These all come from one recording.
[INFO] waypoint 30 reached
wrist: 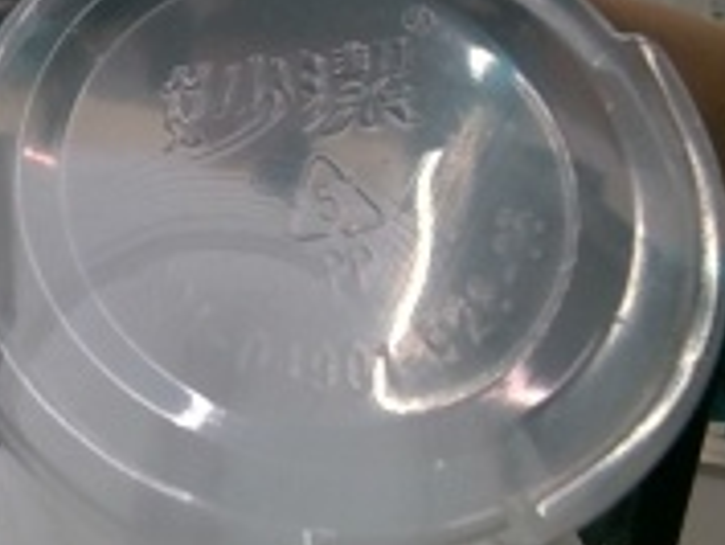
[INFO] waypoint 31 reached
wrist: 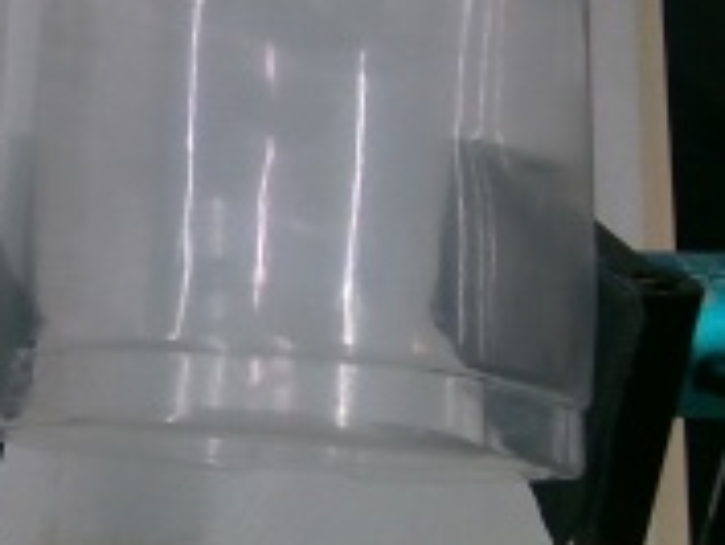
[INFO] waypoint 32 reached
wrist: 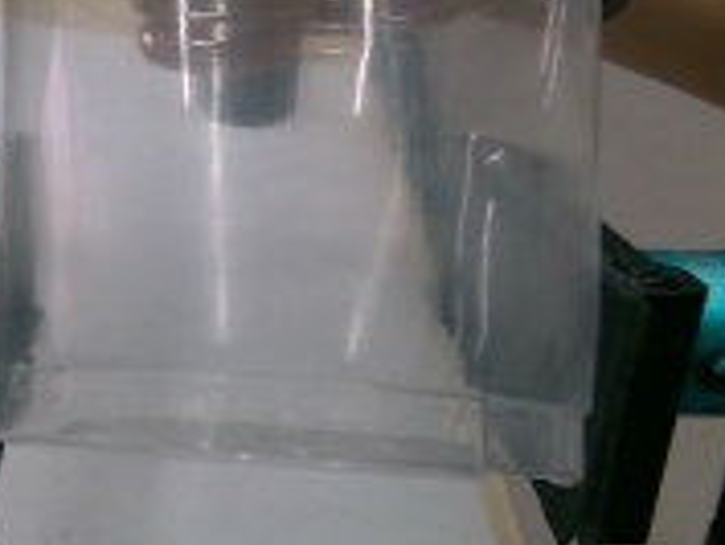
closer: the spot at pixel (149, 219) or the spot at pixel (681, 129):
spot at pixel (149, 219)
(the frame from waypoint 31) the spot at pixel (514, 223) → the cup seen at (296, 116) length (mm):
21
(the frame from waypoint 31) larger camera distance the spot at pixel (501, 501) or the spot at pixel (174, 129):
spot at pixel (501, 501)
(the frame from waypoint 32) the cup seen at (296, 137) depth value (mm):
77
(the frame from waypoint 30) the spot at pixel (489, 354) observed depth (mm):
84
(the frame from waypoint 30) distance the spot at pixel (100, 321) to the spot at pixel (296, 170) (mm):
24
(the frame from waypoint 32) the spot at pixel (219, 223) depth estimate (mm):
76
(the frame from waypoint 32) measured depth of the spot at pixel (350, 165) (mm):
78
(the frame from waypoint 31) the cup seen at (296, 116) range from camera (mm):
75
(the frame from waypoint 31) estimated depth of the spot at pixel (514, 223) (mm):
82
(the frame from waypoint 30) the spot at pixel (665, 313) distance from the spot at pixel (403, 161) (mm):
27
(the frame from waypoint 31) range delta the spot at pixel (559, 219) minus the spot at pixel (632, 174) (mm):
-159
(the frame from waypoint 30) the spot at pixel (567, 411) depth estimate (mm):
82
